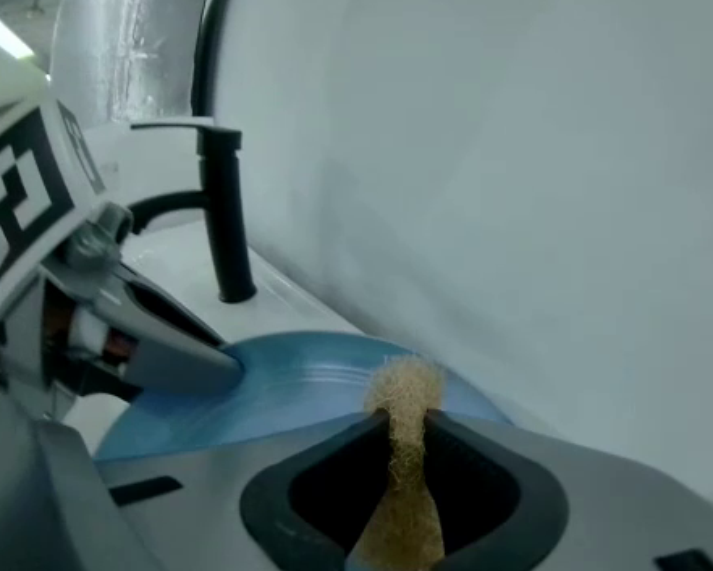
(1) Now determine: the spot at pixel (484, 172) or the tan sponge located at (403, 492), which is farther from the camera?
Solution: the spot at pixel (484, 172)
(2) Now determine: the spot at pixel (482, 128) or the spot at pixel (395, 96), which is farther from the camera?
Solution: the spot at pixel (395, 96)
(3) Now determine: the spot at pixel (264, 421) or the spot at pixel (508, 138), which is farther from the camera?
Solution: the spot at pixel (264, 421)
(4) Now determine: the spot at pixel (207, 262) or the spot at pixel (408, 177), which is farther from the camera?
Solution: the spot at pixel (207, 262)
(5) Distance, the spot at pixel (508, 138) to the tan sponge located at (403, 492)? Roughly is fine. Spell it out.
Solution: two hundred two millimetres
(6) How far off is the spot at pixel (395, 96) from the spot at pixel (264, 421)? Roughly is fine. Spell it out.
Solution: two hundred sixty-two millimetres
